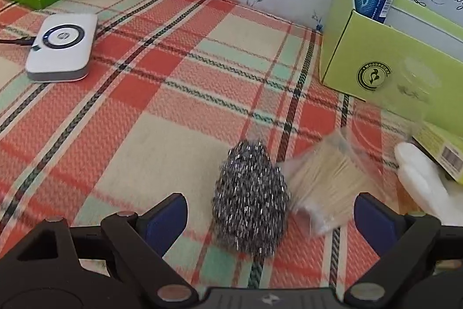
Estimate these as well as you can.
[request] how wide is the steel-wool scourer, more than 2 cm?
[reply] yes
[request] Estimate the camera's range to the steel-wool scourer. Roughly is fine. Answer in a sentence.
[reply] It's about 18 cm away.
